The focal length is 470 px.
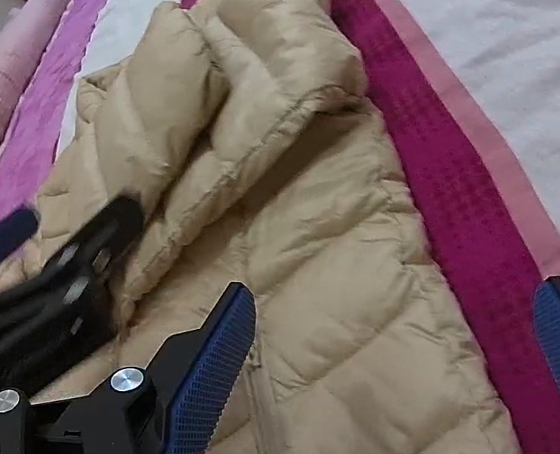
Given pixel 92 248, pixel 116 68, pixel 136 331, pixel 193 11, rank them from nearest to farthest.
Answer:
pixel 92 248 → pixel 136 331 → pixel 193 11 → pixel 116 68

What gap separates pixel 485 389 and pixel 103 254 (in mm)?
137

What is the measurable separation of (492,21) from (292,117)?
0.11m

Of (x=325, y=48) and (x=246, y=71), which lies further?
(x=246, y=71)

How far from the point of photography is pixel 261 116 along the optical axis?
0.21 metres

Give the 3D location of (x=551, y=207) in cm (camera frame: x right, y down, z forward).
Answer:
(9.7, -0.6, 14.6)

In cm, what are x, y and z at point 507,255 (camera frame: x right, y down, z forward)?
(8.2, 1.2, 15.3)

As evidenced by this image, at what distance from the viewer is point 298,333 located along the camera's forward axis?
0.19 metres

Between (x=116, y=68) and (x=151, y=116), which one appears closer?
(x=151, y=116)

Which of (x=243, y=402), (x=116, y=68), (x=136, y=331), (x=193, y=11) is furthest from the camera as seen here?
(x=116, y=68)

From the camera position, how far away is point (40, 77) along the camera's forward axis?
1.04m

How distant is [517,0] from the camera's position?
184 millimetres

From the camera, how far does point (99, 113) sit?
0.989ft

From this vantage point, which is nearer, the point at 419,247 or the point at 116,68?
the point at 419,247

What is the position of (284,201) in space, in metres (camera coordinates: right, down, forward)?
(0.002, -0.012, 0.219)

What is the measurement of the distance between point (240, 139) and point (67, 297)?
0.12m

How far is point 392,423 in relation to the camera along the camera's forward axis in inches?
5.60

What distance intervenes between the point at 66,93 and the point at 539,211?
0.77 meters

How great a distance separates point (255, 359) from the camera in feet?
0.65

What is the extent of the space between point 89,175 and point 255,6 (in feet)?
0.50

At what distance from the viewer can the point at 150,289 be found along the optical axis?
261mm

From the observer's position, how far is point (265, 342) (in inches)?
7.83

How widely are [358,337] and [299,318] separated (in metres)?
0.03
